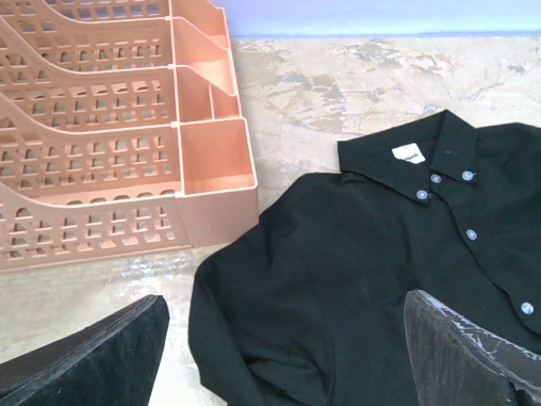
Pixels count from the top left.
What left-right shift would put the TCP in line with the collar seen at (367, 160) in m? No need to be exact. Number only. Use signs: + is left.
-0.07

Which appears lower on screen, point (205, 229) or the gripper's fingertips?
the gripper's fingertips

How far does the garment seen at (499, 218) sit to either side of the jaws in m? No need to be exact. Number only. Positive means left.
-0.21

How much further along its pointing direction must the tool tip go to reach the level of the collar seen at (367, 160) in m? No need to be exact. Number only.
0.32

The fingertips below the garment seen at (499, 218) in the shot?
yes

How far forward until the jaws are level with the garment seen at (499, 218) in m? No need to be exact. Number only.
0.25

